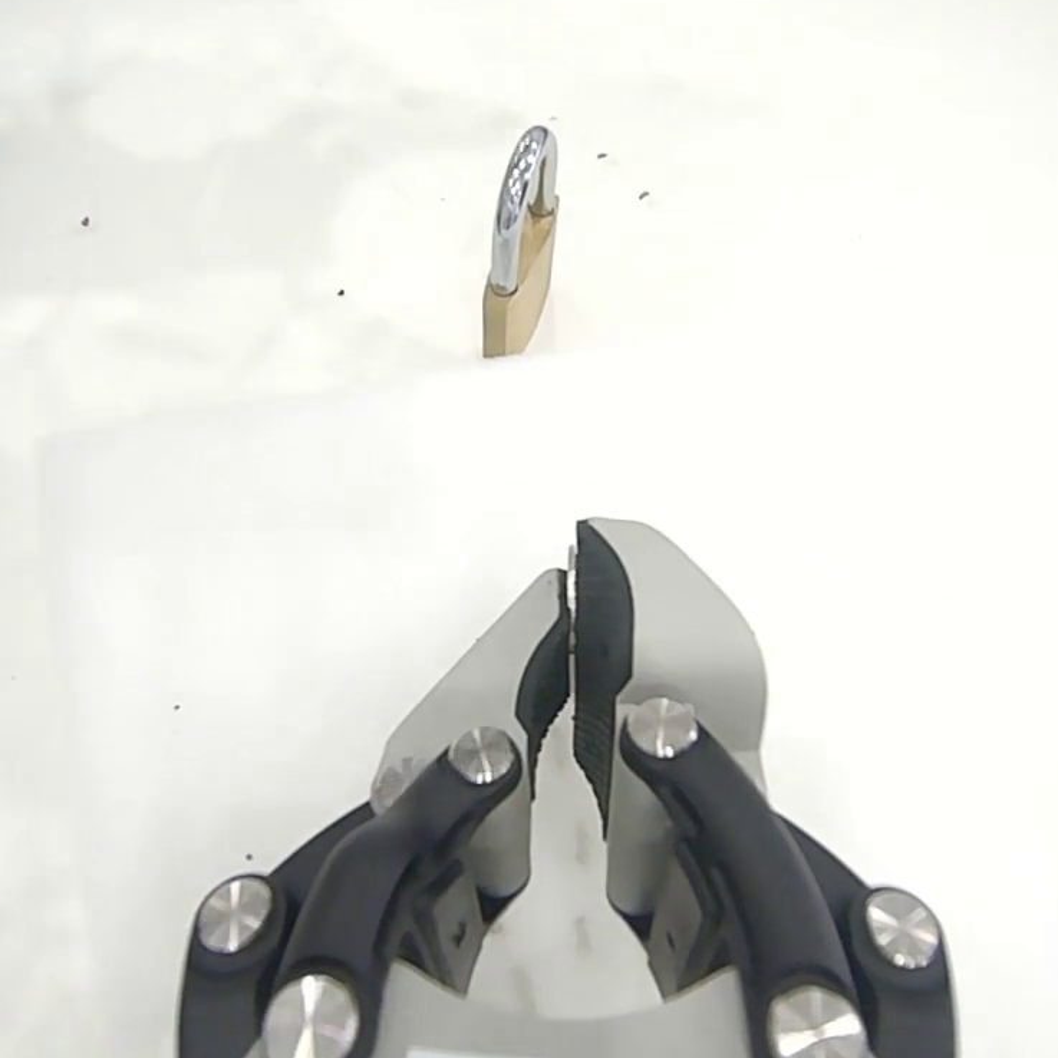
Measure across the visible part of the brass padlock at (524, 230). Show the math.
Actual size: about 6.0 cm
Edges: (507, 355), (540, 125)
Size in pixels = sqrt((540 - 507)^2 + (355 - 125)^2) = 232 px
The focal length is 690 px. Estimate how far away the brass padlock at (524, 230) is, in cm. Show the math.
Distance from the camera = focal length * actual size / size in pixels = 690 * 6.0 / 232 = 17.8 cm
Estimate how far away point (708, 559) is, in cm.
19.1
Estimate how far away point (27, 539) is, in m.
0.180
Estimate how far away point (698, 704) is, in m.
0.085
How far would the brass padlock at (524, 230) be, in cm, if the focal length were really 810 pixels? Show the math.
Distance from the camera = focal length * actual size / size in pixels = 810 * 6.0 / 232 = 20.9 cm
